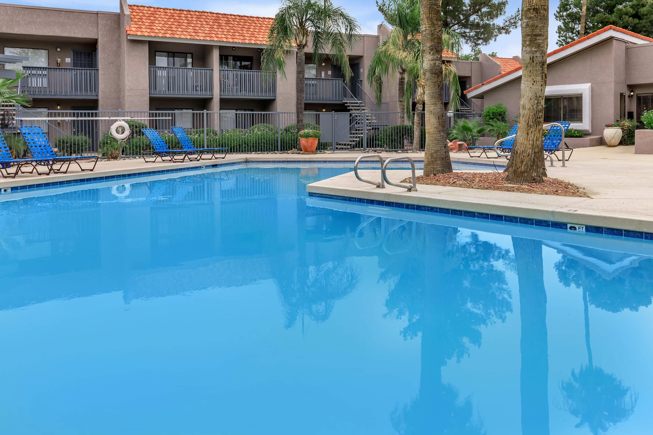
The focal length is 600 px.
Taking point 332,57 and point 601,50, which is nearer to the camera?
point 601,50

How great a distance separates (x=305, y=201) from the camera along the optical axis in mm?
11617

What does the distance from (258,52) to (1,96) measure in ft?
52.9

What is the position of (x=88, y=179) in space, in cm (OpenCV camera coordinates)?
(-586, -93, 1484)

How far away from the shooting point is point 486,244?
25.0 feet

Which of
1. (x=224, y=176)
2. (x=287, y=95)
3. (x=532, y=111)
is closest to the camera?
(x=532, y=111)

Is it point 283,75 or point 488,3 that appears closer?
point 283,75

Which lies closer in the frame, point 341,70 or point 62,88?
point 62,88

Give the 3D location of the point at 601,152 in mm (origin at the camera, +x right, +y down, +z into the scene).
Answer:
(9656, -2265, 21141)

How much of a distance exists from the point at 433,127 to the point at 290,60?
1779cm

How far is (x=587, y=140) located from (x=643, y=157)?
5.49 m

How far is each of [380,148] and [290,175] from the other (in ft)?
33.1

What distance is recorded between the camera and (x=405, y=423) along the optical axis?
10.1 feet

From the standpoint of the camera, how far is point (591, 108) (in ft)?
80.3

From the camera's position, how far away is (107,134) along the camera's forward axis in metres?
21.5

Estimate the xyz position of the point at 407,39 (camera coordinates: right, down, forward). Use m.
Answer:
(3.23, -7.08, 23.95)

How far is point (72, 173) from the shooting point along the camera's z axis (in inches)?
581

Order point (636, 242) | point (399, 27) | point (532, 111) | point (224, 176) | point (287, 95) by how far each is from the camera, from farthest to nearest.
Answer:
1. point (287, 95)
2. point (399, 27)
3. point (224, 176)
4. point (532, 111)
5. point (636, 242)

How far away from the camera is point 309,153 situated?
24.0m

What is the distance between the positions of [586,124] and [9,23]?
23657mm

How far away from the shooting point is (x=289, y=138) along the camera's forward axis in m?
24.8

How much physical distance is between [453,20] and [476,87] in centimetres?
942

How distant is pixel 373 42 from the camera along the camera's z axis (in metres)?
30.5
